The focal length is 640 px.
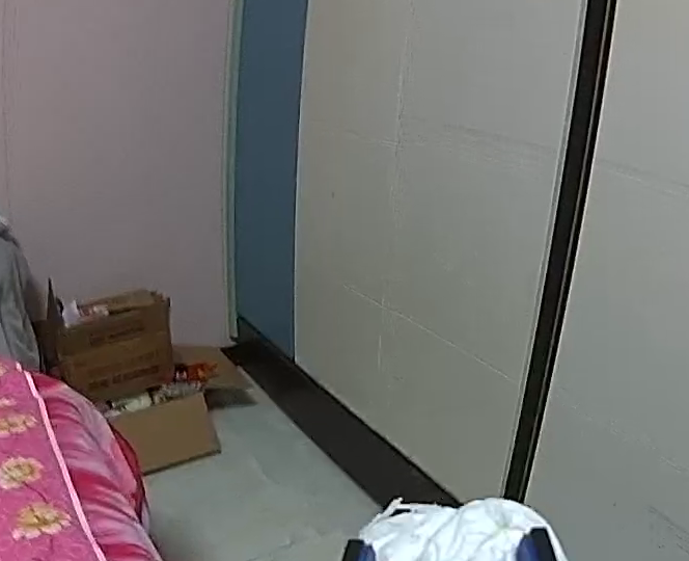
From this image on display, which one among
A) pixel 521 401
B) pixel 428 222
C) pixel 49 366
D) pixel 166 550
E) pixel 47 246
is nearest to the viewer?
pixel 521 401

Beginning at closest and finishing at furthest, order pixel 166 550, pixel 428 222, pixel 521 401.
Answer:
pixel 521 401 < pixel 428 222 < pixel 166 550

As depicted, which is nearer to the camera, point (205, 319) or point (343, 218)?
point (343, 218)

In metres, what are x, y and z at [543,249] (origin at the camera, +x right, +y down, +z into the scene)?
(0.274, -0.047, 0.860)

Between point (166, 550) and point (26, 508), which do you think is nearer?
point (26, 508)

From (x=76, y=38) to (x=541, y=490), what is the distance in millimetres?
1457

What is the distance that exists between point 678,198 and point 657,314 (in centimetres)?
14.6

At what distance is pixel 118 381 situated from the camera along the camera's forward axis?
1.461 metres

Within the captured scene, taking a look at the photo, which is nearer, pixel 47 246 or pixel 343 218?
pixel 343 218

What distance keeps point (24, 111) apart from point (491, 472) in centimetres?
135.8

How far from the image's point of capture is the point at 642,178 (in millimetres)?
706

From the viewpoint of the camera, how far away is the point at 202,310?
185.4 centimetres

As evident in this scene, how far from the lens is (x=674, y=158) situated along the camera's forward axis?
2.177ft

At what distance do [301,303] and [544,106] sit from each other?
0.841 metres

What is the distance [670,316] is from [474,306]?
355 mm

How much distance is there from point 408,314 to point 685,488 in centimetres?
58.9

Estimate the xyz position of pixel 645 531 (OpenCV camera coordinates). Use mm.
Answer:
(409, 334, 749)

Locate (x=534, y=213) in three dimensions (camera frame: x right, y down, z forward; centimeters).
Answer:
(26.1, -9.8, 86.1)

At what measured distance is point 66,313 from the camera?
53.43 inches

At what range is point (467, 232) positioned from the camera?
98.6 cm

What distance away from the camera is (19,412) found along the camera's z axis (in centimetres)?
62.8

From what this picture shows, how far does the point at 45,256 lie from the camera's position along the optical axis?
155.8 centimetres

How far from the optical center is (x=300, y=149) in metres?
1.407
